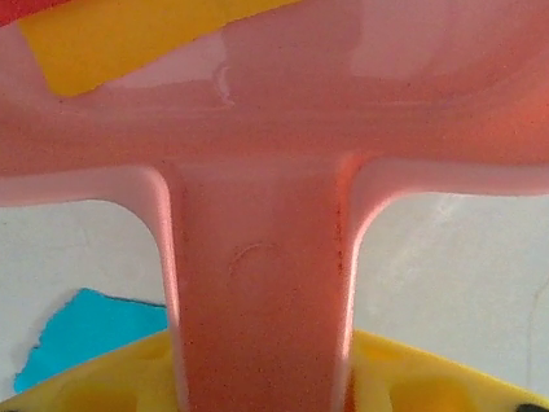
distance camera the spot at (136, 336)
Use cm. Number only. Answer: 12.6
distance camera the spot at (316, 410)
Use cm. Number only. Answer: 7.3
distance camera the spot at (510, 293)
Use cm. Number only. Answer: 12.1
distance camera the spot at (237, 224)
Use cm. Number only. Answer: 6.6
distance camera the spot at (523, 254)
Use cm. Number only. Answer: 11.6
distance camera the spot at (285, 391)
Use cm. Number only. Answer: 7.2
